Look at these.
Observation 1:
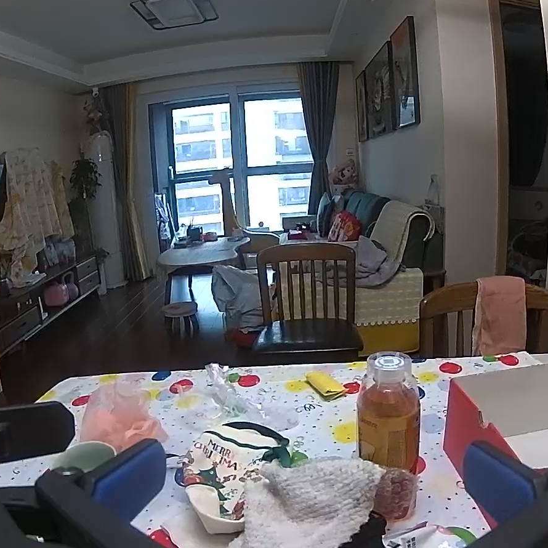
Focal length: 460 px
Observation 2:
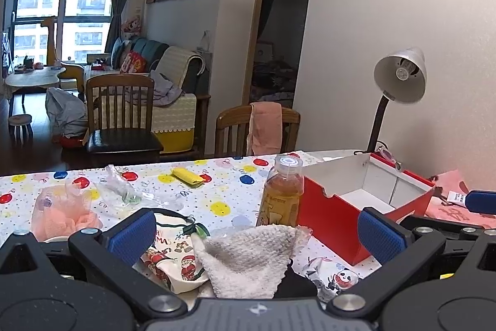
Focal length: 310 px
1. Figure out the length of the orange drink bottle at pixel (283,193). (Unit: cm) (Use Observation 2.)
about 11.1 centimeters
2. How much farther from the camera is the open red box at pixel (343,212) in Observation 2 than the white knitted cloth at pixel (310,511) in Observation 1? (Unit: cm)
10.0 centimeters
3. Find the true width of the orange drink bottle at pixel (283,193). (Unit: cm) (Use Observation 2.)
about 5.8 centimeters
